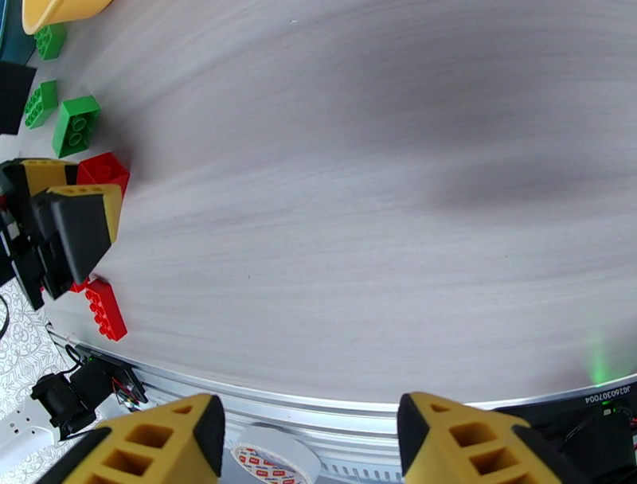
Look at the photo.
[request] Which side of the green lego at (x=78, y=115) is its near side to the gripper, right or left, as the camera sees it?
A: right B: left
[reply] A
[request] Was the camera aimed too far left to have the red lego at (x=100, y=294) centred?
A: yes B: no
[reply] B
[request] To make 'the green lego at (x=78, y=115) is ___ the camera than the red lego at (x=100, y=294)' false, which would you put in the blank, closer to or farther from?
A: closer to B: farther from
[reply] B
